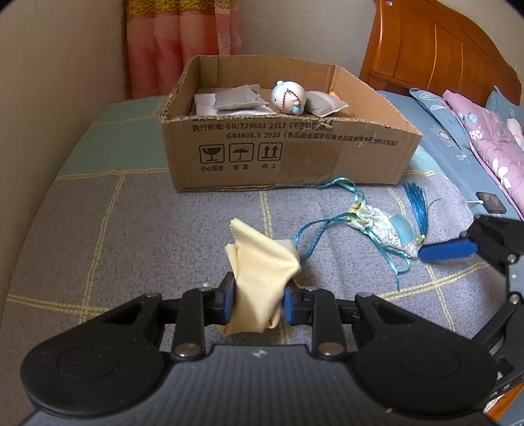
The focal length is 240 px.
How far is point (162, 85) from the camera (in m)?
0.549
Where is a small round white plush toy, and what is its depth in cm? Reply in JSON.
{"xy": [288, 95], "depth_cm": 27.5}
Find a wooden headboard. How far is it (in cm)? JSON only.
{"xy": [422, 45], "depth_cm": 71.6}
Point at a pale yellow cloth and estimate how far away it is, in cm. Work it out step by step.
Pixel: (264, 263)
Edges: (256, 332), (264, 235)
Apparent size = sqrt((264 - 256)**2 + (332 - 235)**2) = 97 px
Physical size ~ 5.5 cm
Depth = focal length * physical size / apparent size = 240 * 5.5 / 97 = 13.6 cm
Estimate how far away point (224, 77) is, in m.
0.354
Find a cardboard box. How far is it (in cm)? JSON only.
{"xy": [366, 142], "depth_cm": 20.4}
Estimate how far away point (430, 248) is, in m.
0.186
